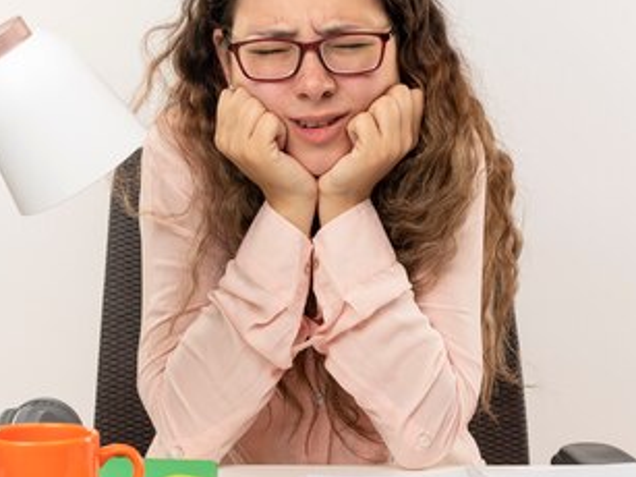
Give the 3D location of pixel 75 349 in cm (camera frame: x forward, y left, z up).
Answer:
(273, 41, -19)

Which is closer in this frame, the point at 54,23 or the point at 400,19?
the point at 400,19

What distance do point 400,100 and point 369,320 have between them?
10.6 inches

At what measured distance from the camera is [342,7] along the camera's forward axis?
6.28 ft

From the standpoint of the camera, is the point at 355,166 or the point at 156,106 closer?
the point at 355,166

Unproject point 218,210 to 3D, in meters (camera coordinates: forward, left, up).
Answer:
(1.93, 0.12, 0.03)

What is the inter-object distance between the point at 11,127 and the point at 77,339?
1.62 metres

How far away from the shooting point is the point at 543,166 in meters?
2.69

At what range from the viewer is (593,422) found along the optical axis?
2.78 meters

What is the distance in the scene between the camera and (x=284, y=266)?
1.81 meters

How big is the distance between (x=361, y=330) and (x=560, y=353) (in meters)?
1.02

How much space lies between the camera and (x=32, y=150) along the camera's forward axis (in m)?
1.15

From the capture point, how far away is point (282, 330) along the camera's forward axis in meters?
1.80

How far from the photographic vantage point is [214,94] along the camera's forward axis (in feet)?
6.68

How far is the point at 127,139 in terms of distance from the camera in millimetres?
1151

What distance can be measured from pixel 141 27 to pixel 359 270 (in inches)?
38.5

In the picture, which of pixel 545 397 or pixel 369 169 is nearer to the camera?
pixel 369 169

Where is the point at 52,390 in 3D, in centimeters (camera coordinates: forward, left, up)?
(274, 45, -26)

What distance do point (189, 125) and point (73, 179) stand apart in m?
0.85

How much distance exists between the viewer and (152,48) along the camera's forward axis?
8.69 ft

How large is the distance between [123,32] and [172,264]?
0.85 metres
